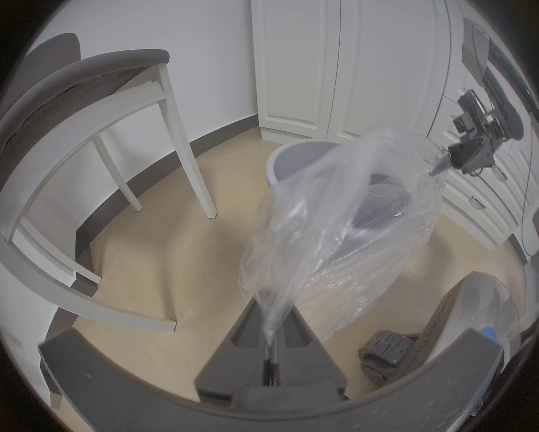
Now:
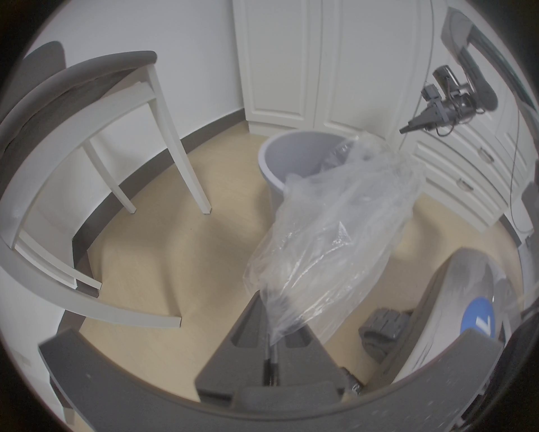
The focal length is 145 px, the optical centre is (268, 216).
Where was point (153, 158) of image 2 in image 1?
[162, 158]
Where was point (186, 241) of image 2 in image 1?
[188, 244]
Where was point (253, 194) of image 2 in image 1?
[261, 202]
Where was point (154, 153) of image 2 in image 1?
[164, 153]
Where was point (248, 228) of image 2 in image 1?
[252, 237]
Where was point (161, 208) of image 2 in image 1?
[167, 208]
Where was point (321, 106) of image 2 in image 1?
[335, 116]
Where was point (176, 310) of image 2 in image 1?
[172, 314]
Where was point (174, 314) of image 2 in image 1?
[170, 318]
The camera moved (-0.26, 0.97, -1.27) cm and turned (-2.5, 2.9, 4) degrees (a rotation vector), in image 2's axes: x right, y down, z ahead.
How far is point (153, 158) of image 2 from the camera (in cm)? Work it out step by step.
In image 1: (162, 158)
Lens distortion: too large to triangulate
Depth by eye ≈ 56.3 cm
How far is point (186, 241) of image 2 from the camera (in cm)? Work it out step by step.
In image 1: (188, 244)
Lens distortion: too large to triangulate
Depth by eye ≈ 39.8 cm
